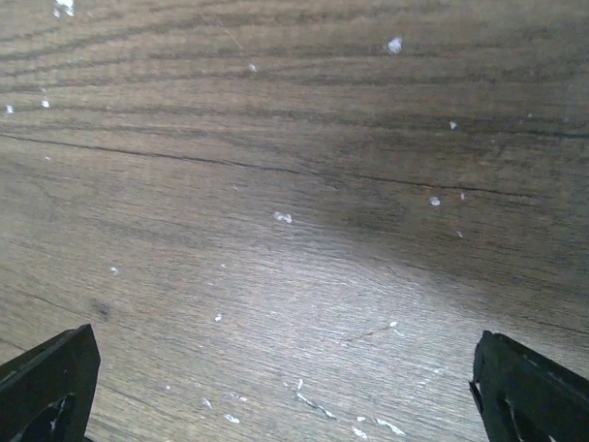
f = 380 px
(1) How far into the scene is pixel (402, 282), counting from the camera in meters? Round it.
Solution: approx. 0.14m
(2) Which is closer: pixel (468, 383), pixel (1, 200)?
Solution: pixel (468, 383)
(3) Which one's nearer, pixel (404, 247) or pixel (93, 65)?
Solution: pixel (404, 247)
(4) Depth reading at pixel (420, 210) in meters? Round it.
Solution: approx. 0.14m
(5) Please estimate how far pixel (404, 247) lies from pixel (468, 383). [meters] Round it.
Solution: approx. 0.06m
